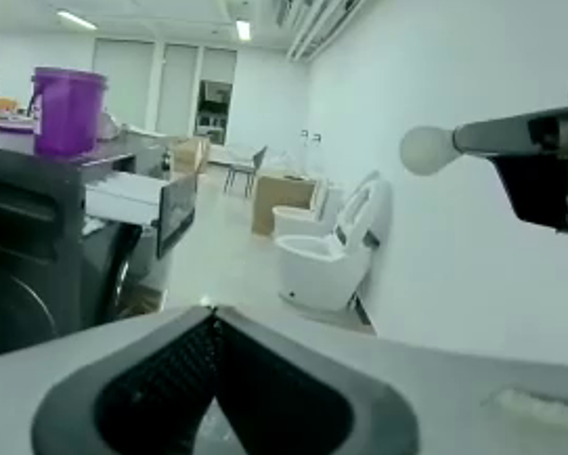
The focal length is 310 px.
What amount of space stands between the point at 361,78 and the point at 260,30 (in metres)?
2.527

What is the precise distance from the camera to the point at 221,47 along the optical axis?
4.543m

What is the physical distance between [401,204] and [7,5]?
18.842ft

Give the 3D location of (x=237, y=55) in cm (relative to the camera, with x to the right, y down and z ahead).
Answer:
(-67.1, -280.0, 463.1)

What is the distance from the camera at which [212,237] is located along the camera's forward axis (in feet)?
10.187

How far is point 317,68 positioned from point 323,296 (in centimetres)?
394.7

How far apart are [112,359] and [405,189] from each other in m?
2.115

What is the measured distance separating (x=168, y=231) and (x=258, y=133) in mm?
4788

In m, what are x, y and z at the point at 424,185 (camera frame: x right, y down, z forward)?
(0.802, -0.213, 1.798)

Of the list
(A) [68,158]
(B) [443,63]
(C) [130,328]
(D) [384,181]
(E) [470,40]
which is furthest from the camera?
(D) [384,181]

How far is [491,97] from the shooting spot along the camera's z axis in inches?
48.60

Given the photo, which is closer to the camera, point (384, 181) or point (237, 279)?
point (384, 181)

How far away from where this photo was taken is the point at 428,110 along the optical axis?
1.749 m

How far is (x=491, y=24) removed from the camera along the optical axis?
1159mm

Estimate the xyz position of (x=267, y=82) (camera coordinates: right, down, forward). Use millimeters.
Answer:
(-207, -2351, 4835)

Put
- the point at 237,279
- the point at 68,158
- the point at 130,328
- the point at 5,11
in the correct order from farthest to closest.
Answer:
the point at 5,11, the point at 237,279, the point at 68,158, the point at 130,328

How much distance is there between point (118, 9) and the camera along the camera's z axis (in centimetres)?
365.8

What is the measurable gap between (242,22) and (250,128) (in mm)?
1735

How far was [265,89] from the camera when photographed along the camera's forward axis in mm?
4859

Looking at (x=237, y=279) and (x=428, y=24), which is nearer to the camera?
(x=428, y=24)

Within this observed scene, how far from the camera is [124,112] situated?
178.67 inches

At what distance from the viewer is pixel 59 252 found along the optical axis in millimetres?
483

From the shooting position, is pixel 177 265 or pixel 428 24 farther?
pixel 177 265
